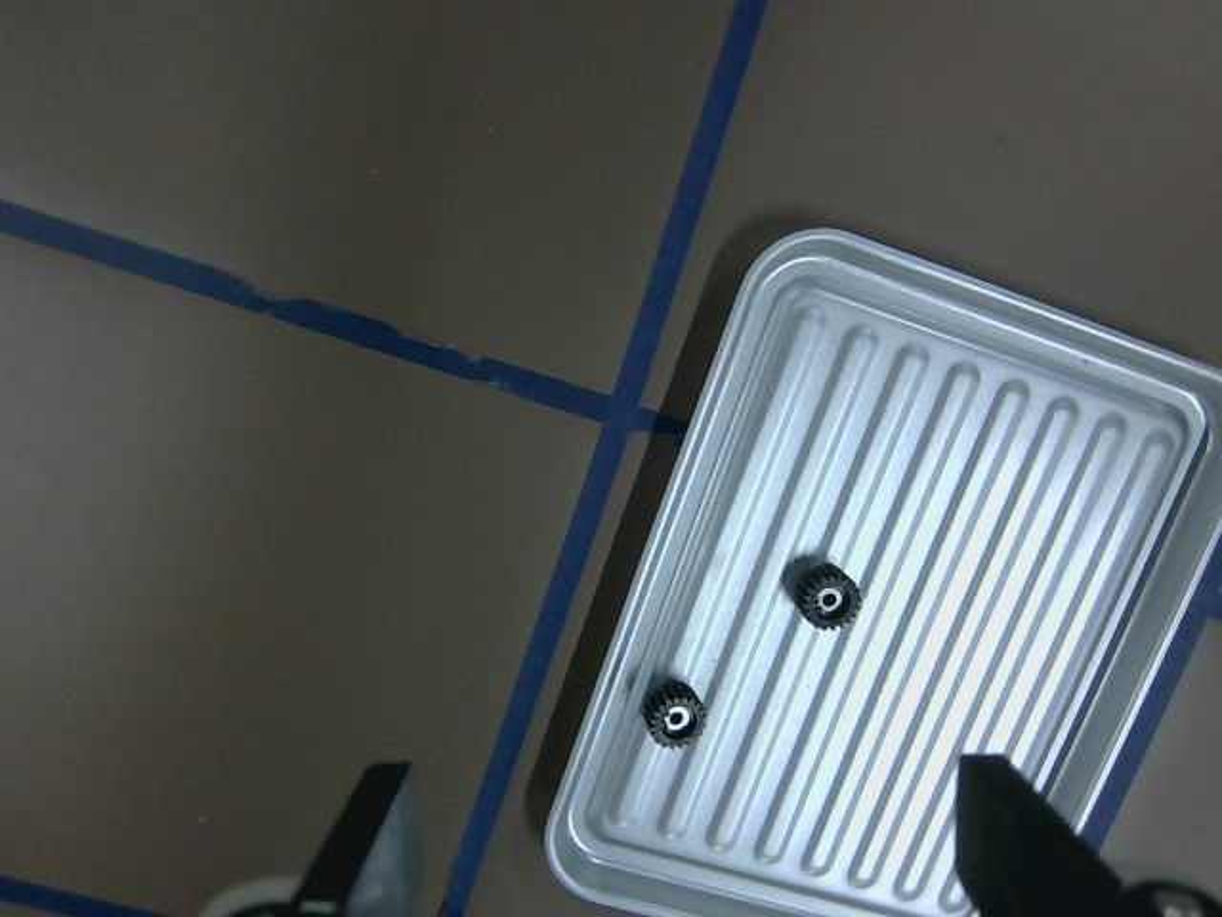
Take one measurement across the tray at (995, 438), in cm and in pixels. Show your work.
Physical size ~ 20.3 cm
Opposite edges: (647, 540), (1135, 720)
Size in pixels = sqrt((1135 - 647)**2 + (720 - 540)**2) = 520 px
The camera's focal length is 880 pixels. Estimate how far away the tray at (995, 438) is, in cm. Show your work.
Distance = focal length * physical size / size in pixels = 880 * 20.3 / 520 = 34.4 cm
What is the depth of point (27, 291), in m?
0.29
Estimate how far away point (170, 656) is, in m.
0.32
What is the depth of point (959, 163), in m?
0.30
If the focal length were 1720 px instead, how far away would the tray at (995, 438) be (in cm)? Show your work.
Distance = focal length * physical size / size in pixels = 1720 * 20.3 / 520 = 67.1 cm
